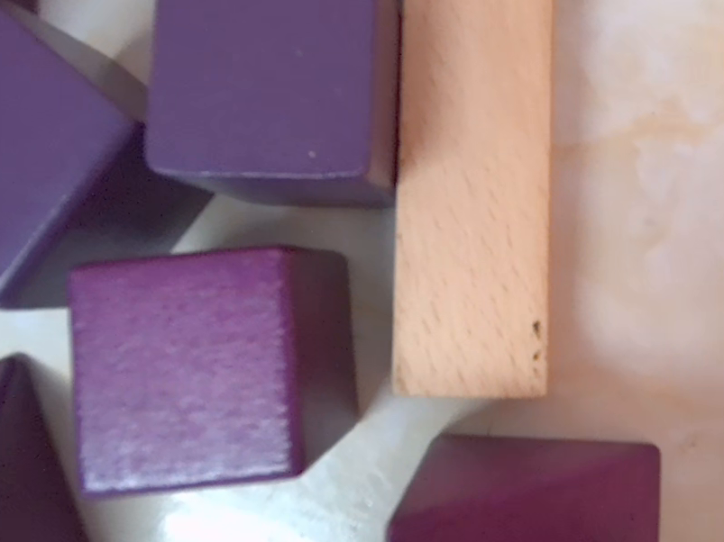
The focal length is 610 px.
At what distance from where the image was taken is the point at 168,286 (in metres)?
0.09

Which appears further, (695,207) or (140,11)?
(140,11)

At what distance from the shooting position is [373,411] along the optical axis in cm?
11.3

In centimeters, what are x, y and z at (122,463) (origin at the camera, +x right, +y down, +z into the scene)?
(-2.9, 2.3, 9.1)

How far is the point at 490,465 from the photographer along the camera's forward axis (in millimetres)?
93

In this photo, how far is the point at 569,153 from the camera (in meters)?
0.10

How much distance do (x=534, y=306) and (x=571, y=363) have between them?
0.75 inches

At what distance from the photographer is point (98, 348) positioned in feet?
0.30

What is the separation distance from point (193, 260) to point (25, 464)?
0.05 m

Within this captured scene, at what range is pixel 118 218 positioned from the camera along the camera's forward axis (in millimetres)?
102

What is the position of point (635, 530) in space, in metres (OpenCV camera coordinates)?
(0.044, 0.039, 0.091)

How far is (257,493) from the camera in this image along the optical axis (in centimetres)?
11.7

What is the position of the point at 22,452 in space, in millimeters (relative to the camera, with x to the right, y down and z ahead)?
(-53, 28, 119)

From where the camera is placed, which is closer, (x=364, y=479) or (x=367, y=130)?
(x=367, y=130)

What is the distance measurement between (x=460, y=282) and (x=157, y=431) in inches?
1.78

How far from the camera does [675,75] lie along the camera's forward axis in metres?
0.10

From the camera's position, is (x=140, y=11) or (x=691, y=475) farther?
(x=140, y=11)

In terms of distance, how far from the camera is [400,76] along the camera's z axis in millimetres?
99

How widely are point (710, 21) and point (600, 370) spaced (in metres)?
0.06

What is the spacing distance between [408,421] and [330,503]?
19 mm

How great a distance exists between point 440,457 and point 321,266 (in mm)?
34
